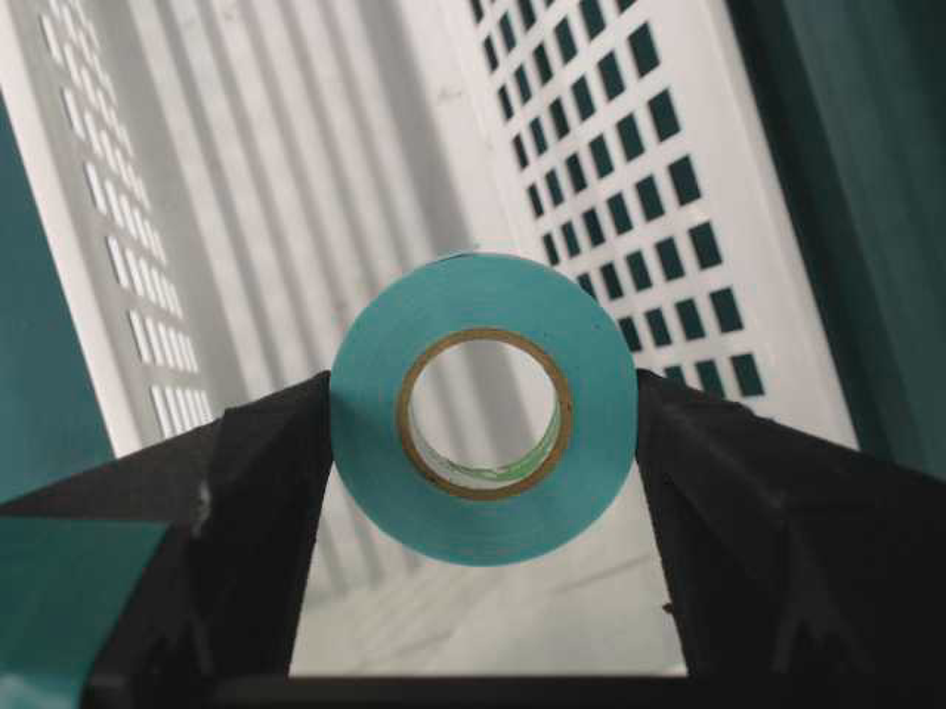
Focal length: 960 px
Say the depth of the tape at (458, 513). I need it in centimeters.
15.6 cm
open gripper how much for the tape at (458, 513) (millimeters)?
47 mm
